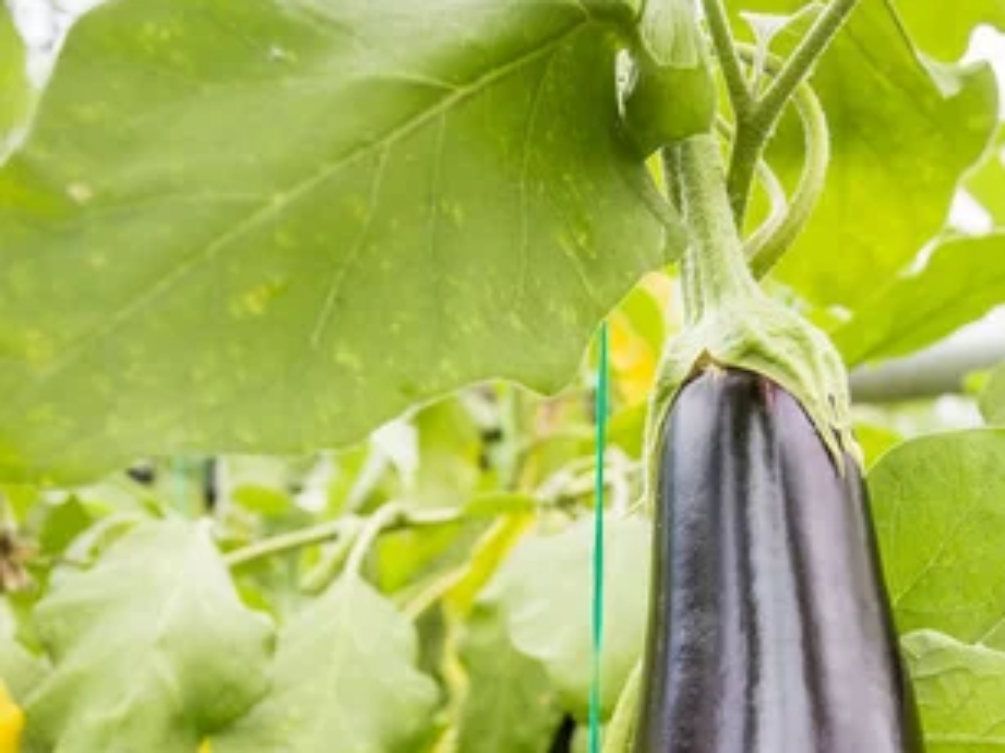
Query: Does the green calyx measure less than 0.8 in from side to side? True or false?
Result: False
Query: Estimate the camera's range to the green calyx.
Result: 19.8 in
